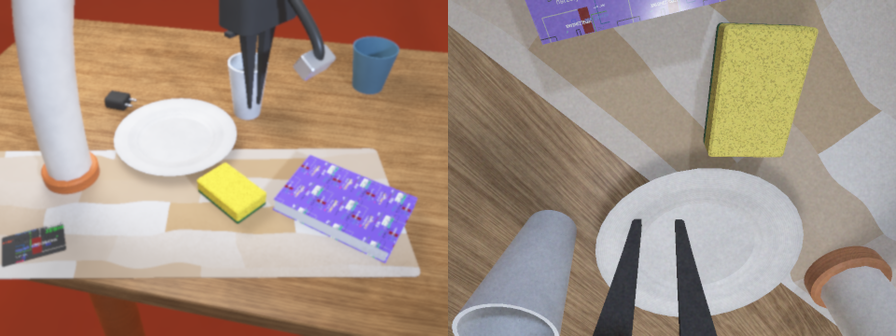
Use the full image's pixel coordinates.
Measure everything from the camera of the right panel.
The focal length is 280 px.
> What distance separates the cup at (524, 283) from the camera? [centimeters] Digits only.
19.2
> I'm trying to figure out if the plate at (722, 230) or pixel (876, 105) is closer to the camera. Which?
pixel (876, 105)
> What's the range from the camera to pixel (745, 128)? [centimeters] Digits only.
21.1
